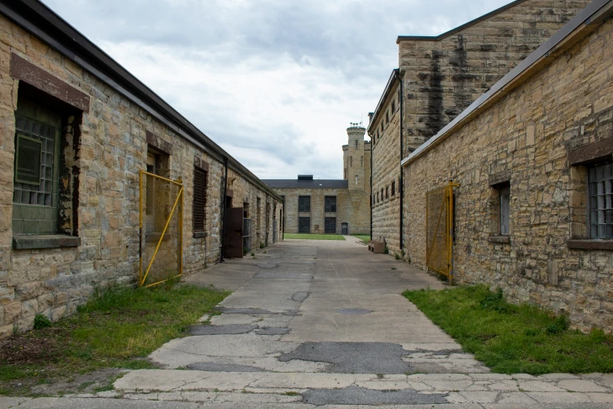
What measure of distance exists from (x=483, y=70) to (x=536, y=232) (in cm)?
1294

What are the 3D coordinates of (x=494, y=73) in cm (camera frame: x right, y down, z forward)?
(728, -508, 1816)

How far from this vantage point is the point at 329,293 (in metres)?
10.0

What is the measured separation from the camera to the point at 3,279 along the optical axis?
16.8 ft

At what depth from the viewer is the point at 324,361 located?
510cm

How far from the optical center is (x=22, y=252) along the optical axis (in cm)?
552

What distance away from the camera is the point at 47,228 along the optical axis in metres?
6.48

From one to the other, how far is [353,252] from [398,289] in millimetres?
13186

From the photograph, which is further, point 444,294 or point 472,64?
point 472,64

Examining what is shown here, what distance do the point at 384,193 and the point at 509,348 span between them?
1795cm

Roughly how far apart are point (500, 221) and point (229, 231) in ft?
32.9

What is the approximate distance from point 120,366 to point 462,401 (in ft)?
10.7

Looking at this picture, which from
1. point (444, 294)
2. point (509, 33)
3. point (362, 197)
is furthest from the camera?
point (362, 197)

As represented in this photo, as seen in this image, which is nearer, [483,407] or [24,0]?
[483,407]

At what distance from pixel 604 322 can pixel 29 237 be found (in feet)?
22.2

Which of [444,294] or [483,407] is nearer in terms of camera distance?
[483,407]

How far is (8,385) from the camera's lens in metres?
4.06

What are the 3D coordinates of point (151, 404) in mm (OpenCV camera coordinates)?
(-1229, 1589, 3757)

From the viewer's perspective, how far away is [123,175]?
8194mm

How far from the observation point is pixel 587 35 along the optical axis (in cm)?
579

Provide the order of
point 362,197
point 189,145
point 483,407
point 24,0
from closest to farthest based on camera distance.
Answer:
point 483,407, point 24,0, point 189,145, point 362,197

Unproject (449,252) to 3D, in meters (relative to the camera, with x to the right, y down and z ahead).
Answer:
(3.37, 1.14, 11.01)

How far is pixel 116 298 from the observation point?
747cm
